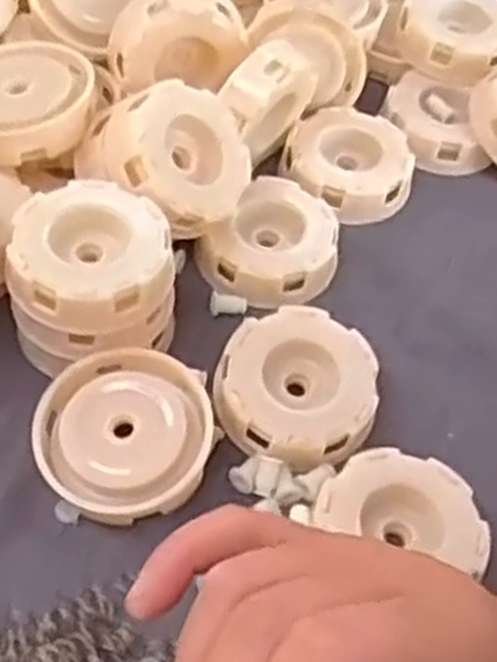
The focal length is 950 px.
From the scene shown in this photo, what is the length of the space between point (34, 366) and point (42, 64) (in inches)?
5.41

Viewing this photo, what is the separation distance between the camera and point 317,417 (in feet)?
1.248

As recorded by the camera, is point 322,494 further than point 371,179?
No

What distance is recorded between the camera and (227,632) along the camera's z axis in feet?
0.705

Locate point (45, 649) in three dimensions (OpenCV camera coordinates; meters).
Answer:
(-0.069, 0.109, 0.324)

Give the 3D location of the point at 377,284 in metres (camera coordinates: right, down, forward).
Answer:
(0.061, -0.022, 0.455)

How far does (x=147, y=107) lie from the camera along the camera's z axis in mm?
403

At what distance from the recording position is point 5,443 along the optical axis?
1.259ft

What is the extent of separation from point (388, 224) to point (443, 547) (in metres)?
0.182

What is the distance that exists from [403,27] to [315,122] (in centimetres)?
9.2

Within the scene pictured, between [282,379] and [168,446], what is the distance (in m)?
0.059

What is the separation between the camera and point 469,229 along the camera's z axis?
1.599 feet

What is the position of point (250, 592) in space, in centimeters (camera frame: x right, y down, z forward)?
(0.0, 6.1, 22.1)

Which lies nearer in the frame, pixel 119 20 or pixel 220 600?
pixel 220 600

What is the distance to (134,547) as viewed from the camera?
36.0 cm

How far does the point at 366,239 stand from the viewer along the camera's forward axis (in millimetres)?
472

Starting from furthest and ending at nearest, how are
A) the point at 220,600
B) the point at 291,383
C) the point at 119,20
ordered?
1. the point at 119,20
2. the point at 291,383
3. the point at 220,600

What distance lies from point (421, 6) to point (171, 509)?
323mm

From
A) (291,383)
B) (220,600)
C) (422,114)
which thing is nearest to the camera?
(220,600)

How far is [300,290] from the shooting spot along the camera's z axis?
436mm

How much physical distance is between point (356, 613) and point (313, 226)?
26.4 centimetres

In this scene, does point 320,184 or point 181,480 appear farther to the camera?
point 320,184

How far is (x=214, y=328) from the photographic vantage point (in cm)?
42.6
